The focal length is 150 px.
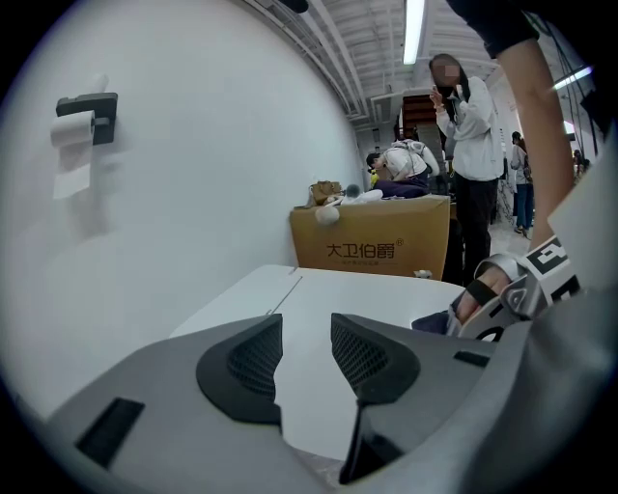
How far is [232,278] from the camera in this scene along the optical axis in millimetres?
528

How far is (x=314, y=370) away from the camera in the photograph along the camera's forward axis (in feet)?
0.55

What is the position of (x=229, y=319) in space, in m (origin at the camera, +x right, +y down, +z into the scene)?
(-0.175, 0.159, 0.270)

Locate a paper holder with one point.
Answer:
[104, 103]

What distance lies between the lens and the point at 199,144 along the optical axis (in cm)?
37.9

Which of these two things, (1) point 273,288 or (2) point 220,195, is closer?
(1) point 273,288

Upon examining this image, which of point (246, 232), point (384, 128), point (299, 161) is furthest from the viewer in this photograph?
point (384, 128)

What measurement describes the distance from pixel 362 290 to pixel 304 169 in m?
0.95

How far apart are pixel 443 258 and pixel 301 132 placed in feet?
3.96

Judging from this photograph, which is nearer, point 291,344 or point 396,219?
point 291,344

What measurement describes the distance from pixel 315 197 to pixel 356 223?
0.47 metres

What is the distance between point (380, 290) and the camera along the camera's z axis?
305 mm

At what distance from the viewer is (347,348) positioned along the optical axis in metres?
0.08

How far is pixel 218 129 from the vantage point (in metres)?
0.43

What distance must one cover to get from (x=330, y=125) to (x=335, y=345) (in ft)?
6.83

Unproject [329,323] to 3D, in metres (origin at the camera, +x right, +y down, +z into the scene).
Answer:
(0.035, 0.143, 0.249)

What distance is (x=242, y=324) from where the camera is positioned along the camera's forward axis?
2.98 inches

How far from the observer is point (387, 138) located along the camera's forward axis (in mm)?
2769
